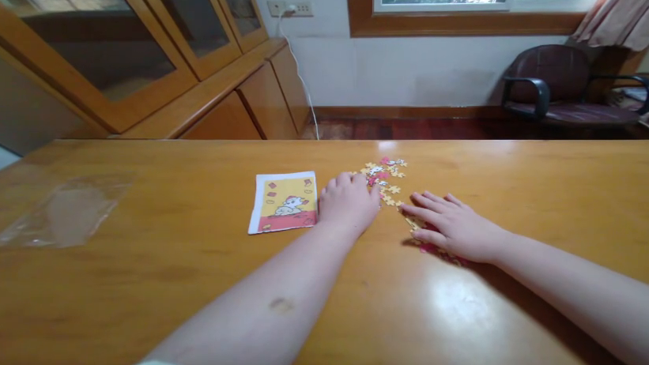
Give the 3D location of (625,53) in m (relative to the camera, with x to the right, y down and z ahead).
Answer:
(1.696, -0.958, 1.020)

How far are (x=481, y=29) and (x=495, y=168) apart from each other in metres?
1.453

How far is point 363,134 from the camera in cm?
182.3

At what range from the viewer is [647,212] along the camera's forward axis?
34.7cm

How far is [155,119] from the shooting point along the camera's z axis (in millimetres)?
757

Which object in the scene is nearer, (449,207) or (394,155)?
(449,207)

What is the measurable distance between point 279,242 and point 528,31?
194.0 centimetres

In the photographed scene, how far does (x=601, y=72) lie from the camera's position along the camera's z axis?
111.6 centimetres

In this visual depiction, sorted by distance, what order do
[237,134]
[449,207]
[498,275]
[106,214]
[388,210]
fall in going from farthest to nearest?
[237,134], [106,214], [388,210], [449,207], [498,275]

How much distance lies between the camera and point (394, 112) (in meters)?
1.767

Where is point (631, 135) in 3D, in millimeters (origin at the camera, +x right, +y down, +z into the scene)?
(1825, -360, 1152)

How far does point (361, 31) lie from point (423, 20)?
36.2 cm

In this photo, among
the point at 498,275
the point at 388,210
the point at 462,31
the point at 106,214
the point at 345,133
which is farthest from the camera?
the point at 345,133

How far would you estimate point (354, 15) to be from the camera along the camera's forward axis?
1213 mm

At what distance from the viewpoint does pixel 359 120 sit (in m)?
1.823

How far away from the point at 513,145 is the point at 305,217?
493 mm

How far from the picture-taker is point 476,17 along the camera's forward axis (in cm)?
110.0

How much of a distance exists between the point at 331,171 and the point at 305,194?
0.261 ft

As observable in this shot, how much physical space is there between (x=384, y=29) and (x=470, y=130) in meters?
1.116

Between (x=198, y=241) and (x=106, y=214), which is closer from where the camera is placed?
(x=198, y=241)

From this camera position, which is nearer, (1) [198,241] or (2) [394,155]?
(1) [198,241]

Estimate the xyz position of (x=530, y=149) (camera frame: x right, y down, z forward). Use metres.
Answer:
(0.456, -0.094, 0.476)

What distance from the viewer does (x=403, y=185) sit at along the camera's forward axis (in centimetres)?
45.3
